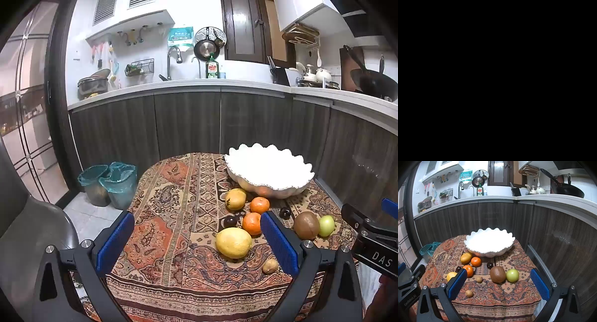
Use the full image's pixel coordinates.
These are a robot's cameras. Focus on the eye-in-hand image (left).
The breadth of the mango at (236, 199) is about 5 centimeters.
